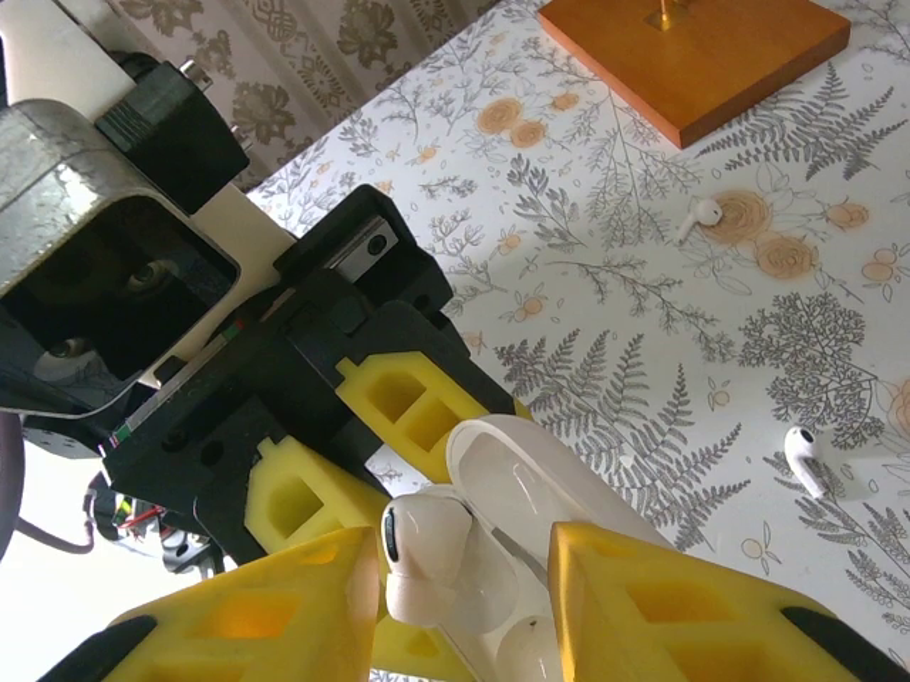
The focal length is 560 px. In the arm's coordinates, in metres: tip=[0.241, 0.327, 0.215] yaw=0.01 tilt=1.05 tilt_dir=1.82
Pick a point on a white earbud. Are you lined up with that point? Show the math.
White earbud: at (424, 559)
Spot straight below the gripper: (486, 562)
Offset right in the picture: about -0.009 m
Offset up in the picture: about 0.000 m
Picture right, in the arm's axes = (cos(yaw), sin(yaw)) = (cos(0.01), sin(0.01)) = (1.000, 0.010)
Picture up, in the arm's axes = (-sin(yaw), cos(yaw)) = (-0.010, 1.000)
Move = offset right * picture right + offset up * picture up = -0.009 * (1.000, 0.010) + 0.000 * (-0.010, 1.000) = (-0.009, 0.000) m
Goal = tip + move = (0.241, 0.327) + (-0.009, 0.000) = (0.232, 0.327) m
Length of the move = sqrt((-0.009)^2 + 0.000^2) = 0.009 m
Lined up (within 0.02 m)? 0.009 < 0.02, so yes
